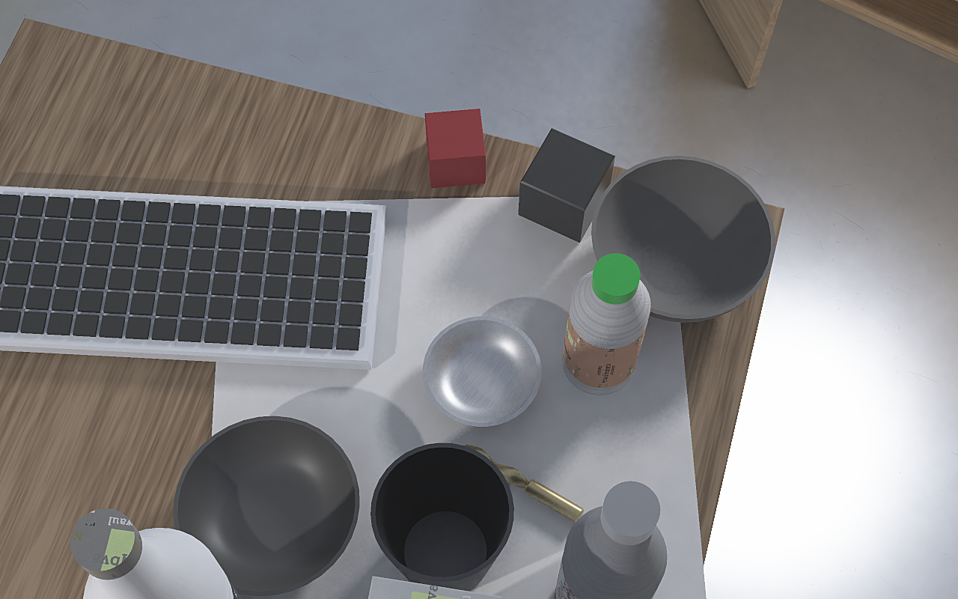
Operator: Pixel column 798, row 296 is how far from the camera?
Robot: 209 centimetres or so.
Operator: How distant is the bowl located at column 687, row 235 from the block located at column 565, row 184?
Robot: Just about 11 centimetres.
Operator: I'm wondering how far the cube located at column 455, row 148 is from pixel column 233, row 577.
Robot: Around 35 centimetres, point to point.
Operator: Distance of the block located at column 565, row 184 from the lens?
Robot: Looks like 103 centimetres.
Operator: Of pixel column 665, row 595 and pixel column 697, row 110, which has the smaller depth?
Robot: Pixel column 665, row 595 is nearer the lens.
